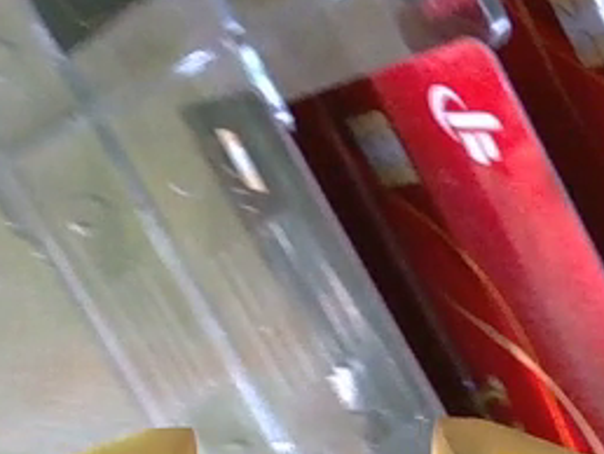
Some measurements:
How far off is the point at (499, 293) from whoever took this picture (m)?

0.120 meters.

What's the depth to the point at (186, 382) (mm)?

202 millimeters.

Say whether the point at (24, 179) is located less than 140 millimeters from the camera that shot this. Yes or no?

No.

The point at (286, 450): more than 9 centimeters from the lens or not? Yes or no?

Yes.

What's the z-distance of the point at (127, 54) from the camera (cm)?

18.6 centimeters.

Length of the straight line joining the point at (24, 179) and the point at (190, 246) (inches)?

1.5 inches.

